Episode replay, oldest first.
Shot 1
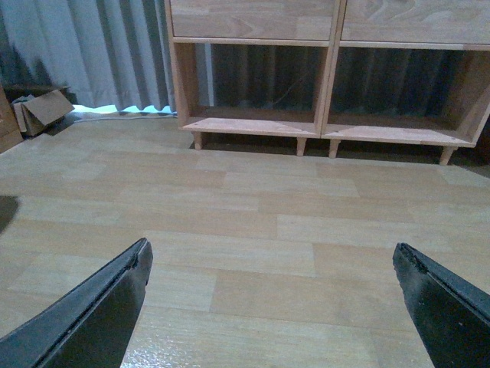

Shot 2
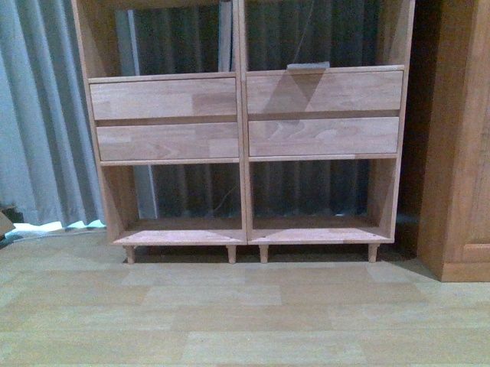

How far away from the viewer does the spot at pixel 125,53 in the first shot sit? 61.5 inches
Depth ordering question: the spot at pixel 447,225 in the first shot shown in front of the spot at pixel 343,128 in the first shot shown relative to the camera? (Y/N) Y
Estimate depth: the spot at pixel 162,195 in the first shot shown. 41.1 inches
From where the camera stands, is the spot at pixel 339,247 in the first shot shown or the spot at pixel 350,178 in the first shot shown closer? the spot at pixel 339,247 in the first shot shown
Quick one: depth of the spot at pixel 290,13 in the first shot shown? 41.1 inches
